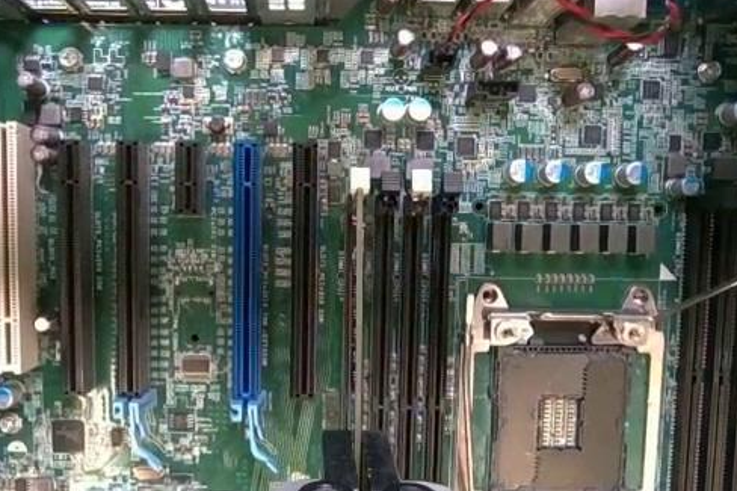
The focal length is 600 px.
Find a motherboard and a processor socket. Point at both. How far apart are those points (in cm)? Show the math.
Motherboard: at (203, 139), depth ~ 21.0 cm
Processor socket: at (561, 404), depth ~ 21.8 cm
Offset across the image ~ 16.1 cm
Depth offset = 21.8 - 21.0 = 0.8 cm
Straight-line distance = sqrt(offset across the image**2 + depth offset**2) = sqrt(16.1**2 + 0.8**2) = 16.1 cm
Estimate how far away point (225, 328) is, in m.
0.21
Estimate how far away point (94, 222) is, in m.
0.21
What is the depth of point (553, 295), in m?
0.22
